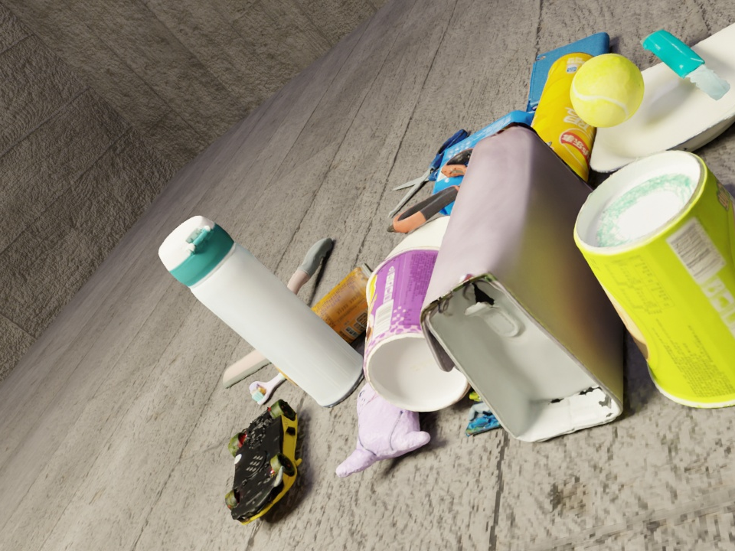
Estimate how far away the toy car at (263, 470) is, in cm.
67.0
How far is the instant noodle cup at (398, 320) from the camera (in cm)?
56.9
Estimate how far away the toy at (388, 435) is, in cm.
58.9
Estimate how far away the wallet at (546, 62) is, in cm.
86.4
